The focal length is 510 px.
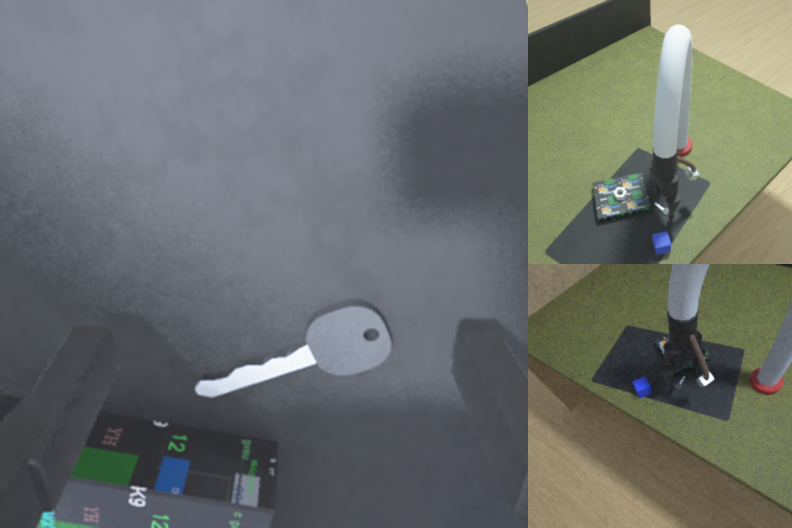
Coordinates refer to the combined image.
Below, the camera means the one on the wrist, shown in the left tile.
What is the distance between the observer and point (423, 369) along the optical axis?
0.440 ft

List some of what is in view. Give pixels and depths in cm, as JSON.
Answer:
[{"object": "key", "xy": [322, 347], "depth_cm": 12.9}]

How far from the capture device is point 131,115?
10.8 cm

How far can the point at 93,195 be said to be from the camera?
0.117 m

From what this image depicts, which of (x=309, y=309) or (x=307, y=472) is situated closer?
(x=309, y=309)

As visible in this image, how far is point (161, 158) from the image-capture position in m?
0.112

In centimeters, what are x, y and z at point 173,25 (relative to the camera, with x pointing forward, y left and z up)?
(10.0, 1.8, 4.7)

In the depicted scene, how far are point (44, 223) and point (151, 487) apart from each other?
0.232ft

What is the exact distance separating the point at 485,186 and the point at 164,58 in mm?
73

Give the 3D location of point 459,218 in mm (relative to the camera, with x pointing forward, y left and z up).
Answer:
(114, -44, 10)

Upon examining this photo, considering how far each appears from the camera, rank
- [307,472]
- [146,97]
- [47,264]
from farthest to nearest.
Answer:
[307,472] > [47,264] > [146,97]

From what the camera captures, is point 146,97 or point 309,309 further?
point 309,309

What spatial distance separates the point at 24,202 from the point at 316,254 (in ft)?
0.228

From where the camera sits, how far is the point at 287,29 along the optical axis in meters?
0.098

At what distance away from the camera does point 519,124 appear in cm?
10.3

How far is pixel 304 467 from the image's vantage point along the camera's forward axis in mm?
154

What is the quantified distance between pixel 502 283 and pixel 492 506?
0.081 meters

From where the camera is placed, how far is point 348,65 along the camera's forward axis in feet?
0.330
